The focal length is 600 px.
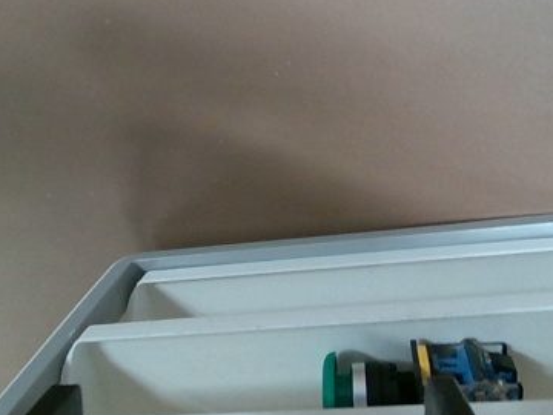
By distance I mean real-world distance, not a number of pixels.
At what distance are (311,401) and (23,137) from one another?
0.222m

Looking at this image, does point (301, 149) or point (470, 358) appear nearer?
point (470, 358)

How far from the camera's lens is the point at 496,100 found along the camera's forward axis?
28.9 centimetres

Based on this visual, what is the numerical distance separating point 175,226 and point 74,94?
9.4cm

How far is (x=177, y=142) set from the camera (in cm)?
33.2

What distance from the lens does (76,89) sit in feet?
1.083

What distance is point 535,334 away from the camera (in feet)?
0.777

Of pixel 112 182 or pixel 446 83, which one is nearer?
pixel 446 83

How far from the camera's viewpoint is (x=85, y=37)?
31.6 centimetres

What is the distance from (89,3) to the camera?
30.8 centimetres

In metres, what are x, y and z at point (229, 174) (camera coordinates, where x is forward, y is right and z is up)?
(0.334, -0.026, 0.019)

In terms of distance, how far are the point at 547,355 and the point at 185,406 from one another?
0.523 feet

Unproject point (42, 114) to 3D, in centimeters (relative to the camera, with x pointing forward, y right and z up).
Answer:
(34.1, -13.4, 5.3)

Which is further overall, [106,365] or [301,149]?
[301,149]

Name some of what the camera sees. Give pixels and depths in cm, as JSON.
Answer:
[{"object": "top drawer", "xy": [384, 274], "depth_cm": 31.0}]

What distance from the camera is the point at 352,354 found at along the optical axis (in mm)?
255

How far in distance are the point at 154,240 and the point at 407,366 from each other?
0.176 metres

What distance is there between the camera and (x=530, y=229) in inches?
11.83
